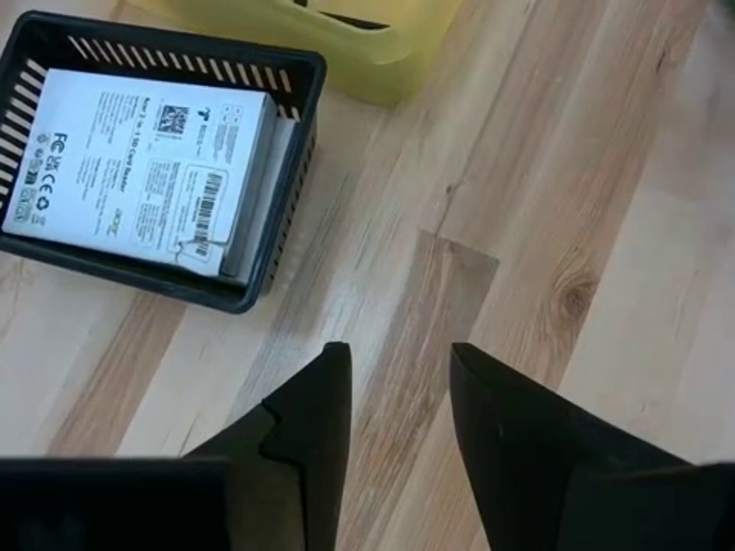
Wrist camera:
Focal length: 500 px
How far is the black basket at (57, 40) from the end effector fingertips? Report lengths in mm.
243 mm
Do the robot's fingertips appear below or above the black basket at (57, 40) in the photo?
below
